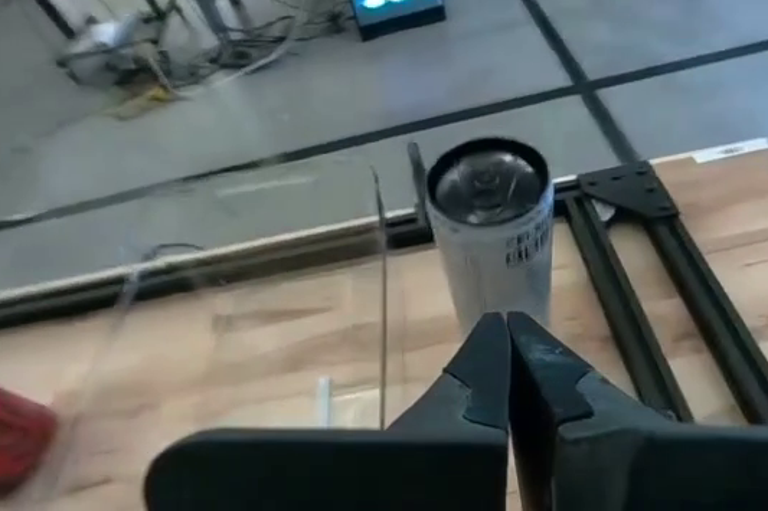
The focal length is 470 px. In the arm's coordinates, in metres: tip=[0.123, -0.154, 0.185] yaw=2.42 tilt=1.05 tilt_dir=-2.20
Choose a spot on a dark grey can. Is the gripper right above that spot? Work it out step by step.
Dark grey can: pixel (489, 222)
Where the gripper would land: (529, 507)
Error right in the image ≈ -0.004 m
Error up in the image ≈ 0.076 m
Image right, in the arm's axes = (cos(yaw), sin(yaw)) = (cos(2.42), sin(2.42)) = (-0.751, 0.661)
Image up, in the arm's axes = (-sin(yaw), cos(yaw)) = (-0.661, -0.751)
Move = error right × image right + error up × image up = -0.004 × (-0.751, 0.661) + 0.076 × (-0.661, -0.751) = (-0.047, -0.060) m
New position = tip + move = (0.123, -0.154) + (-0.047, -0.060) = (0.076, -0.214) m
Length of the move = √((-0.047)² + (-0.060)²) = 0.076 m
Lined up (within 0.02 m)? 0.076 ≥ 0.02, so no
